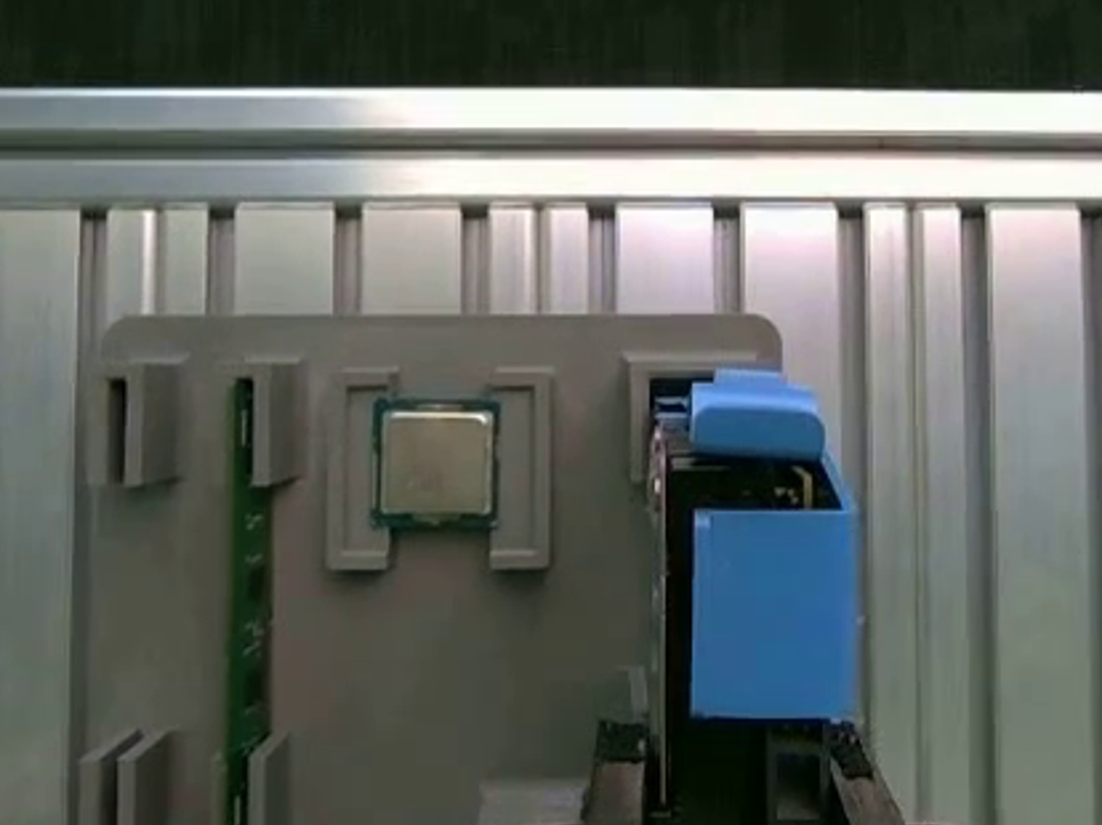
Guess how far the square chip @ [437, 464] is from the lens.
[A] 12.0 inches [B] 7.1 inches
A
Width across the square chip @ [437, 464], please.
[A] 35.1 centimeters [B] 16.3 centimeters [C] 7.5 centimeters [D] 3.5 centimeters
D
